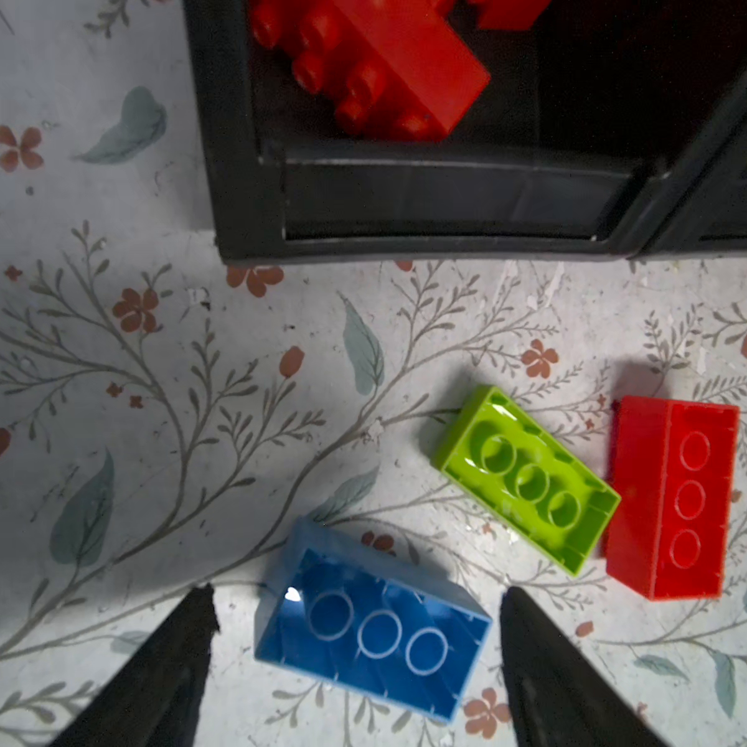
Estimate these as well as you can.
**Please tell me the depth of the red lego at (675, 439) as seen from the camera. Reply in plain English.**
14.2 centimeters, roughly.

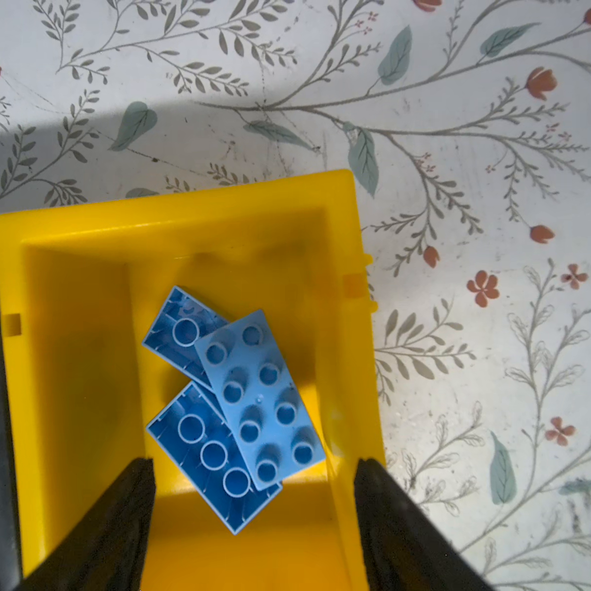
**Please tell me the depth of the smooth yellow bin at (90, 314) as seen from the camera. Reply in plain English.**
14.4 centimeters, roughly.

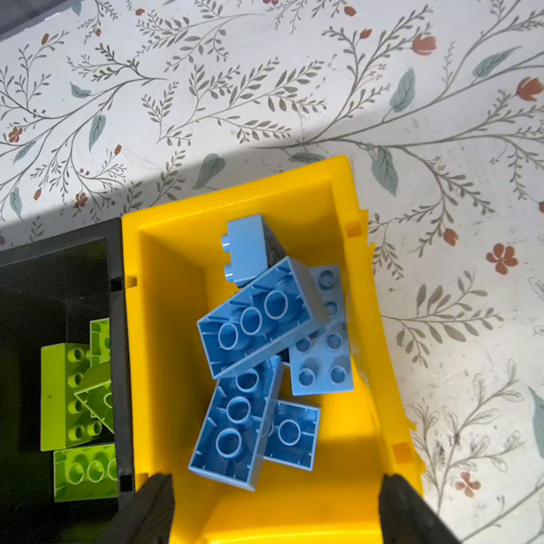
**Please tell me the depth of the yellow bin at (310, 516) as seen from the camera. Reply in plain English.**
17.8 centimeters, roughly.

